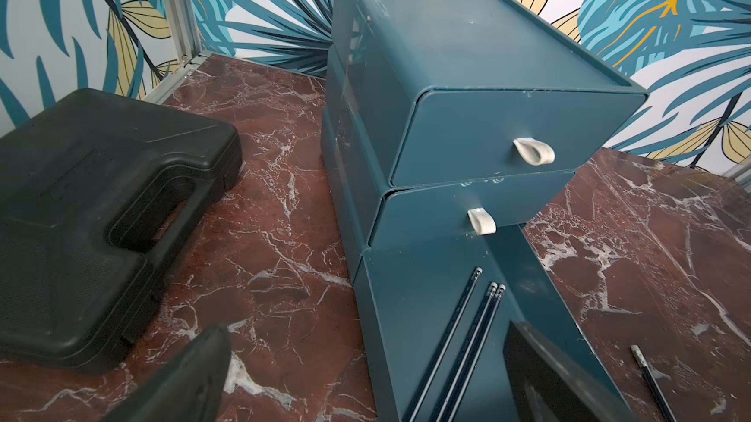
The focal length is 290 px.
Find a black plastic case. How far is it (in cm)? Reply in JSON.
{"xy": [69, 196], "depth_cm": 24.1}
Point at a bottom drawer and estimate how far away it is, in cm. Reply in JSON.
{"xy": [408, 282], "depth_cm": 31.5}
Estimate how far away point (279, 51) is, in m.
0.568
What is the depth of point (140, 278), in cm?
22.3
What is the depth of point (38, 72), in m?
0.331
